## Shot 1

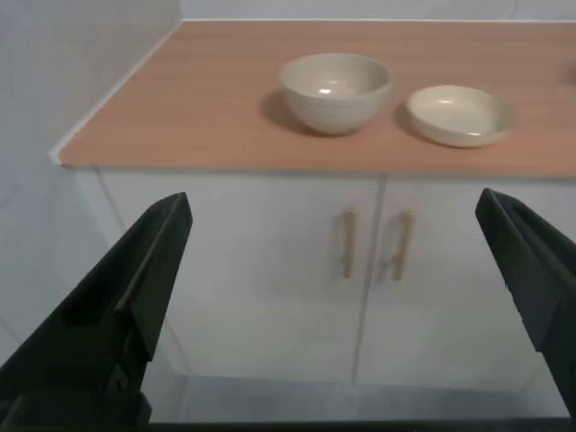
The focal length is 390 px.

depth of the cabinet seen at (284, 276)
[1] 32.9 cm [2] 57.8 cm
2
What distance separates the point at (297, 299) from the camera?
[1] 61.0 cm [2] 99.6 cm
1
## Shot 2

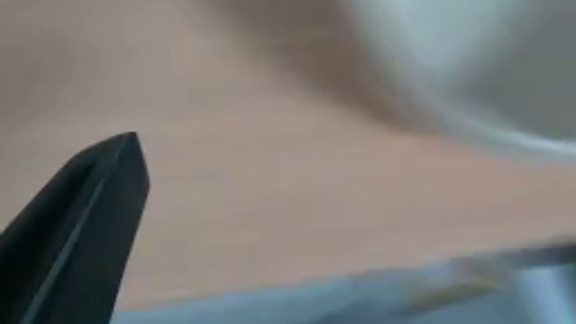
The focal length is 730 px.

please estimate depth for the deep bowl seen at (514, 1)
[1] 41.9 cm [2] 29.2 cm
2
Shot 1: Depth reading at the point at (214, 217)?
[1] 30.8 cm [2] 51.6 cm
2
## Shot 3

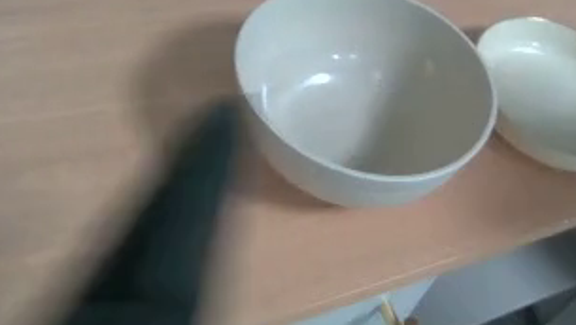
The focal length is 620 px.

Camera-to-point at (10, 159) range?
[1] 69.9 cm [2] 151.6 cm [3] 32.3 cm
3
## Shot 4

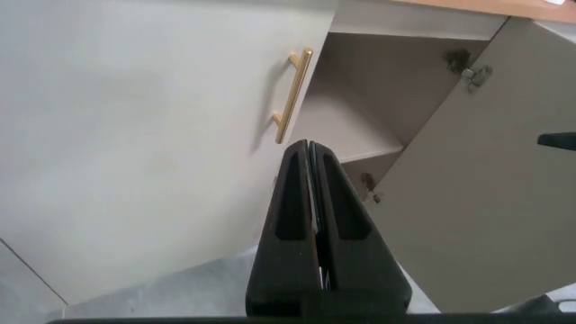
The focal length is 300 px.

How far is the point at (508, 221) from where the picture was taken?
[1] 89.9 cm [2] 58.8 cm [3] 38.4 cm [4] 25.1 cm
2
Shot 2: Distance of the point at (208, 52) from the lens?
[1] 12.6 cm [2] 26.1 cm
2
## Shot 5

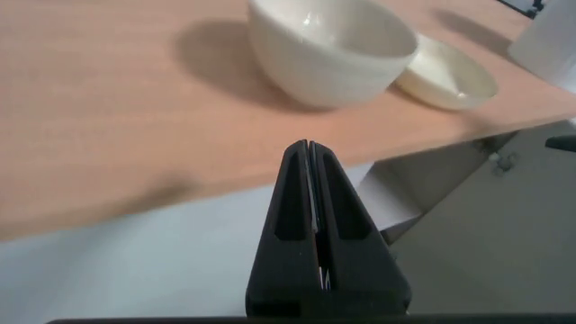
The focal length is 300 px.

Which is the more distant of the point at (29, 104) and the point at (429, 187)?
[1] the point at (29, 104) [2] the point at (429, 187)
2
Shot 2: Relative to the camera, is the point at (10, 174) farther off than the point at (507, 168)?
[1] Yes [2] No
2
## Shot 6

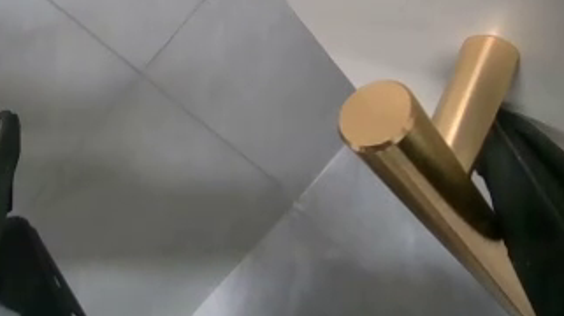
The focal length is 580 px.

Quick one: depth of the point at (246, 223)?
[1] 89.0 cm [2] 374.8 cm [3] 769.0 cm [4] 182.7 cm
1
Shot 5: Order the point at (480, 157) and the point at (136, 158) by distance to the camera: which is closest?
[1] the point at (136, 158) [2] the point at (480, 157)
1
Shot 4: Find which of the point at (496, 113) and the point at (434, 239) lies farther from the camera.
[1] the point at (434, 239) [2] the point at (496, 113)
1
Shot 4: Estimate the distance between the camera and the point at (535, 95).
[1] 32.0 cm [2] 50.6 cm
2
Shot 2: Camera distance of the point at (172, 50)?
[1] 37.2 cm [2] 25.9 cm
2
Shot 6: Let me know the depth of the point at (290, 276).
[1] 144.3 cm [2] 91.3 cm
2
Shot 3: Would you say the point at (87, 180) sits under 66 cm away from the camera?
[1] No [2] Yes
2
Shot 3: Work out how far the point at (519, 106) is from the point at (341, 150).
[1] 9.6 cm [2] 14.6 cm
2
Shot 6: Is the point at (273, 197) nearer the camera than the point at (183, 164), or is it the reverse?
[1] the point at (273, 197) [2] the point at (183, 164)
2
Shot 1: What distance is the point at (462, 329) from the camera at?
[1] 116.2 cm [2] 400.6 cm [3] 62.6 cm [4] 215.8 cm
3
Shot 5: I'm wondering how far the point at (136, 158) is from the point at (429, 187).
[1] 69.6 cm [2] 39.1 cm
1
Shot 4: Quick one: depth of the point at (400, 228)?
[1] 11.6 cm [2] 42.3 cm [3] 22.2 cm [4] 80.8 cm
4
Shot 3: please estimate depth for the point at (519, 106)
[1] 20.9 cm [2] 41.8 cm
2
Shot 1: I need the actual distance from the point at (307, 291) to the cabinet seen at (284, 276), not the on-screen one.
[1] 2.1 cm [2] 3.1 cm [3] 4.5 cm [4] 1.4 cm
3
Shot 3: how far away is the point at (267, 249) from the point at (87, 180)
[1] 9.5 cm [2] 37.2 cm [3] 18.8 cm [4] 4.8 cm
1
